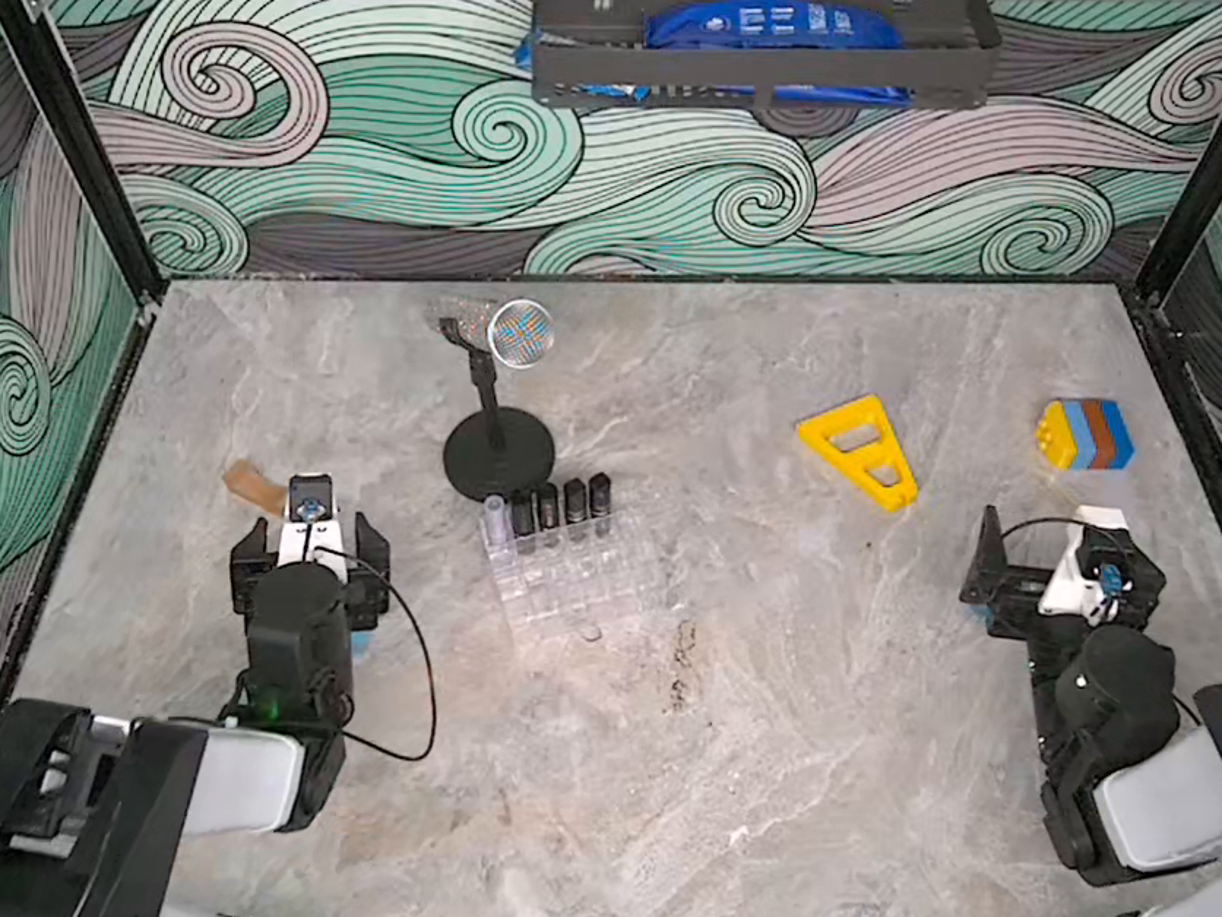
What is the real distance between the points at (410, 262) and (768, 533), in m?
0.526
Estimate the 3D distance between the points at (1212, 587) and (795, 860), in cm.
47.3
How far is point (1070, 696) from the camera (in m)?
0.704
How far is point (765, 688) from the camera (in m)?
0.923
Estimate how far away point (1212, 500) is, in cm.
105.8
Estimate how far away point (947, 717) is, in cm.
91.3
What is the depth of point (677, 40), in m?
0.928
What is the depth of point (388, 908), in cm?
80.8
